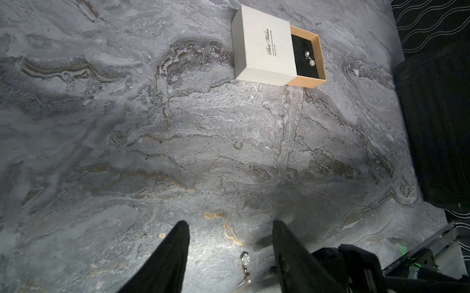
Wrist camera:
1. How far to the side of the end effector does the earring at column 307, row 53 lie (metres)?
0.137 m to the right
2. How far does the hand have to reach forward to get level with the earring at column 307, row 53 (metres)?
0.265 m
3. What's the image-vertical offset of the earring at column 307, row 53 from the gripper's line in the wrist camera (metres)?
0.084 m up
